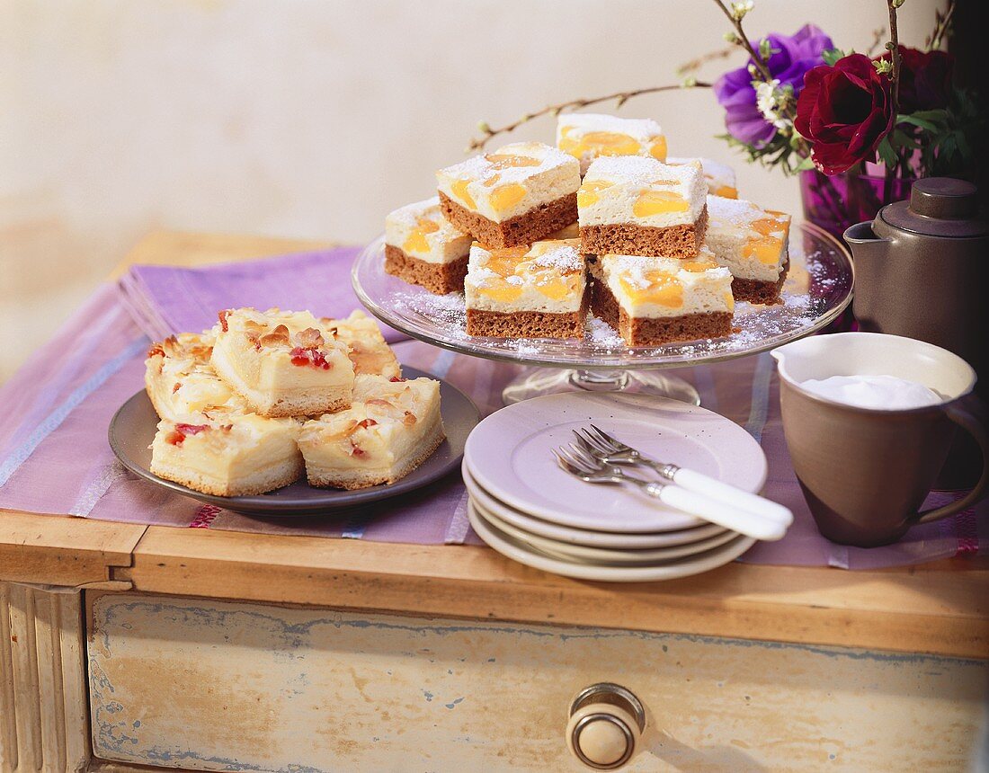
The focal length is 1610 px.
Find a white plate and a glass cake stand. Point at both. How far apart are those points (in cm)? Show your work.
White plate: pixel (636, 425), depth ≈ 101.2 cm
Glass cake stand: pixel (601, 342), depth ≈ 106.0 cm
Difference in the image plane ≈ 5.7 cm
Depth difference = 106.0 − 101.2 = 4.8 cm
Straight-line distance = √(difference in the image plane² + depth difference²) = √(5.7² + 4.8²) = 7.5 cm
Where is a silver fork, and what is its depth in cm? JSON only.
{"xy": [670, 495], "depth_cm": 90.8}
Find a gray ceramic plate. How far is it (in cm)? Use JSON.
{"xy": [296, 495], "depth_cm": 98.2}
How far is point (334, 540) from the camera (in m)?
0.979
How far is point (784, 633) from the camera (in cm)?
93.4
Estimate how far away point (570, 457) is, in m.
0.962
